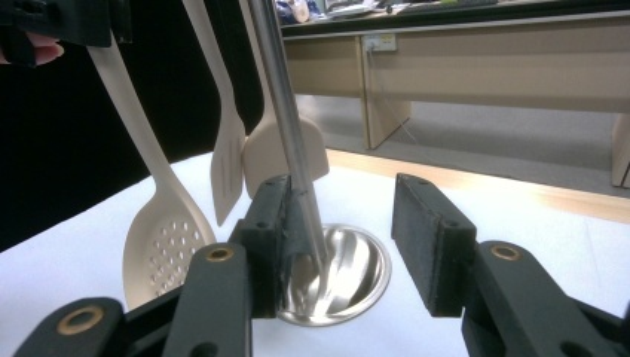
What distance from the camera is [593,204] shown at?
39.8 cm

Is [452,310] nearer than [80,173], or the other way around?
[452,310]

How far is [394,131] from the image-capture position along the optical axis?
211.4 centimetres

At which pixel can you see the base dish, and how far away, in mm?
(357, 274), 335 mm

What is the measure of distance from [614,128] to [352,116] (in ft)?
4.895

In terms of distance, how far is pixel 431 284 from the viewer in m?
0.077

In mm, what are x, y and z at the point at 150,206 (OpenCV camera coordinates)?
(-106, 18, 208)

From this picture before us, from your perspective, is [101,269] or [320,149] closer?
[320,149]

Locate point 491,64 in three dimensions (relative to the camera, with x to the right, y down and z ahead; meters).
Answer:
(0.762, -0.493, 1.388)

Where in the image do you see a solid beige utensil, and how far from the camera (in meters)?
[266,156], 0.313 meters

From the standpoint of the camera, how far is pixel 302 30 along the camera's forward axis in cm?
174.7

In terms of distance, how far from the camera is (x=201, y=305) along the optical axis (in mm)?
54

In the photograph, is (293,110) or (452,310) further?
(293,110)

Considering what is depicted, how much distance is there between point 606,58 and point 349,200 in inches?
51.30

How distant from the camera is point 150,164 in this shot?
189 mm

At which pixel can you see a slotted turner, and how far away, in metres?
(226, 170), 0.279 metres

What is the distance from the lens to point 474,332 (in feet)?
0.226

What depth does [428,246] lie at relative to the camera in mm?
78

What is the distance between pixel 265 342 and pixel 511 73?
1.503 m

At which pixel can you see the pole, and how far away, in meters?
(287,112), 0.261 meters

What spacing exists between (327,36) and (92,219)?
1.457 m
